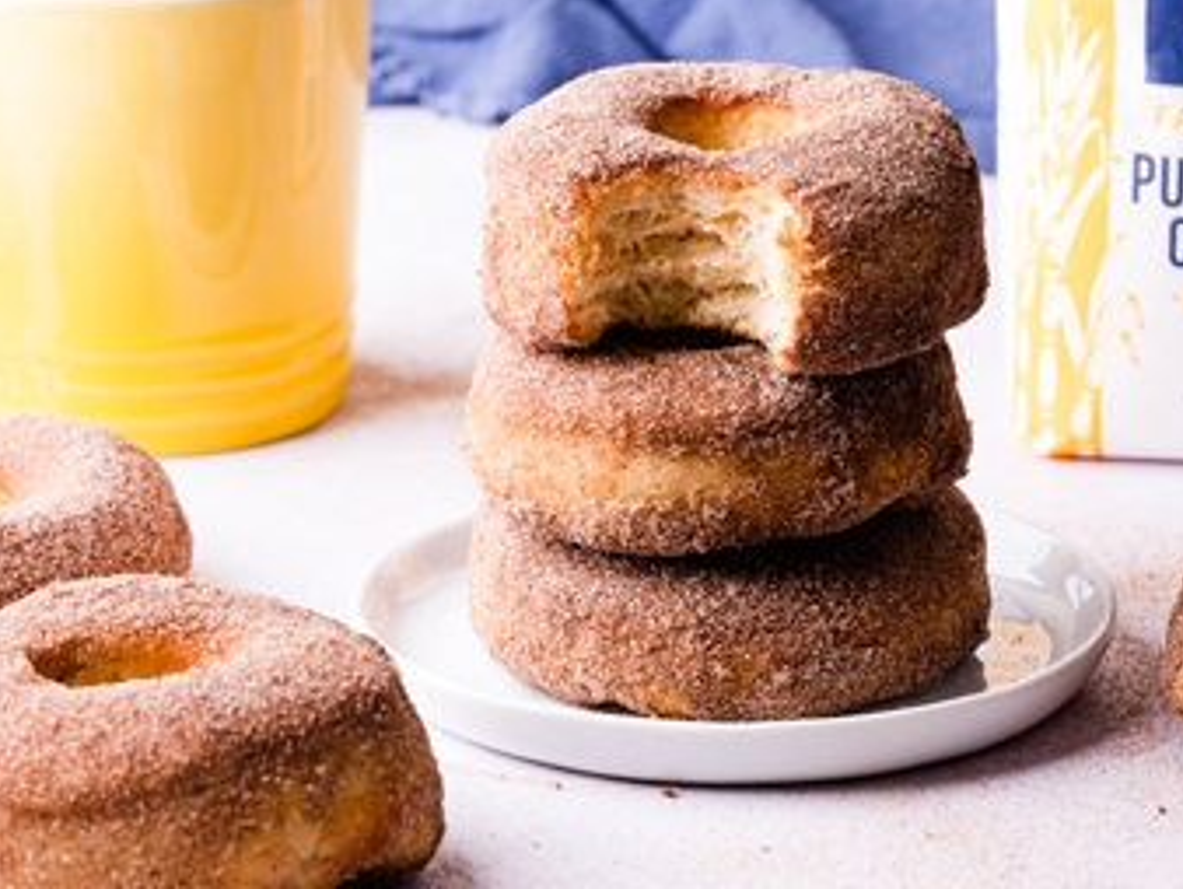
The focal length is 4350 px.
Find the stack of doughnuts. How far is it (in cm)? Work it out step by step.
Position in the image: (726, 393)
Opposite edges: (719, 715), (733, 64)
Apparent size = √((733 − 719)² + (715 − 64)²) = 651 px
True size ≈ 11.0 cm
Distance from the camera = focal length × true size / apparent size = 4350 × 11.0 / 651 = 73.5 cm
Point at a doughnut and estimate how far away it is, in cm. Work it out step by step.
Position in the image: (740, 614)
Opposite edges: (474, 628), (985, 607)
Apparent size = √((985 − 474)² + (628 − 607)²) = 511 px
True size ≈ 8.7 cm
Distance from the camera = focal length × true size / apparent size = 4350 × 8.7 / 511 = 74.1 cm
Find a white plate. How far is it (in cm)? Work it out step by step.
Position in the image: (736, 750)
Opposite edges: (407, 680), (1093, 666)
Apparent size = √((1093 − 407)² + (680 − 666)²) = 686 px
True size ≈ 11.7 cm
Distance from the camera = focal length × true size / apparent size = 4350 × 11.7 / 686 = 74.2 cm
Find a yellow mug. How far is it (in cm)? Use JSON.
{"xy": [124, 155], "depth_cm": 86.0}
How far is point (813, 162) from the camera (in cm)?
72.7
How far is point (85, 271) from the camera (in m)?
0.867
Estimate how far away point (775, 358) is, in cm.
72.7
